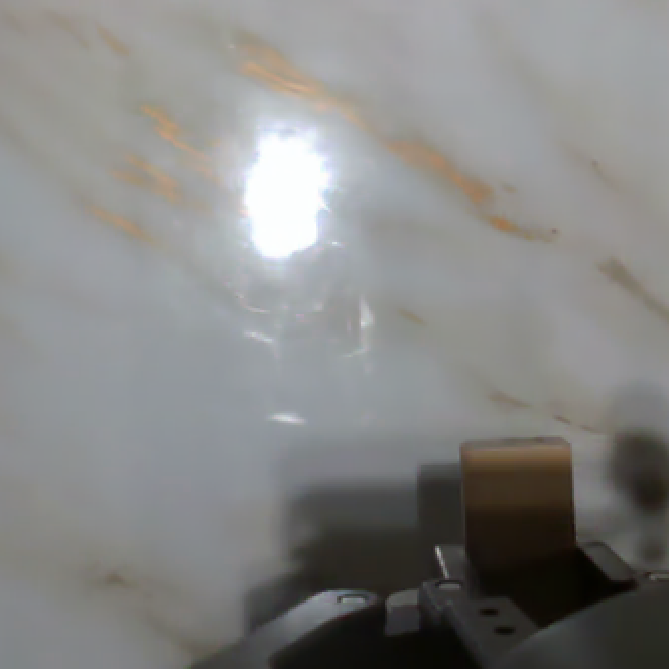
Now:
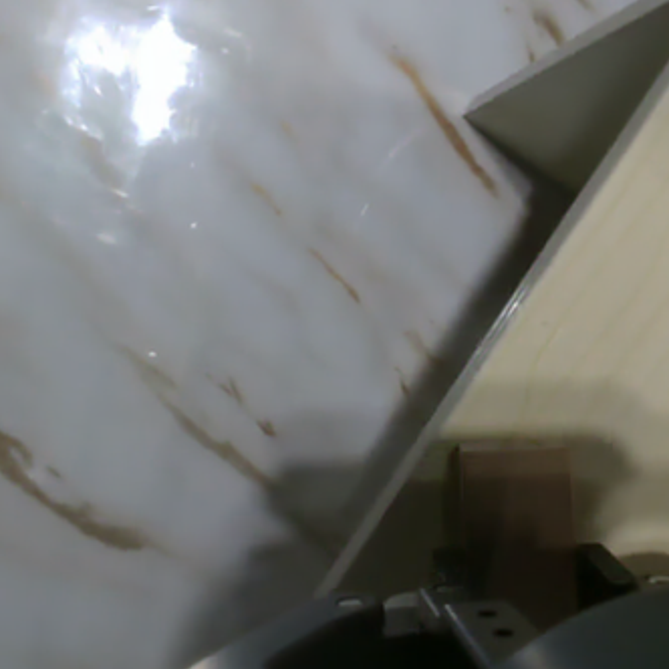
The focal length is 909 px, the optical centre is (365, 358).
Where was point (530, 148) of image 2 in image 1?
out of view
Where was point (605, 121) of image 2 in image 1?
out of view
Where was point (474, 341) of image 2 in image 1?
out of view
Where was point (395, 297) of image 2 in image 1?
out of view
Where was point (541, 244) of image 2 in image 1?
out of view
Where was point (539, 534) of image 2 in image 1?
moved
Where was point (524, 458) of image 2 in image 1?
moved
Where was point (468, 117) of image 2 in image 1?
out of view
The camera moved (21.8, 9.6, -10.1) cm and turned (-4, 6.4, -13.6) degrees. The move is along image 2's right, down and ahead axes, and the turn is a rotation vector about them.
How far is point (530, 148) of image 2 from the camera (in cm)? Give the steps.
Match in image 1: out of view, so can't triangulate
Depth by eye ≈ 46.0 cm
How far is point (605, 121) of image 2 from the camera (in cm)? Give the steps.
Match in image 1: out of view, so can't triangulate
Depth by eye ≈ 36.9 cm
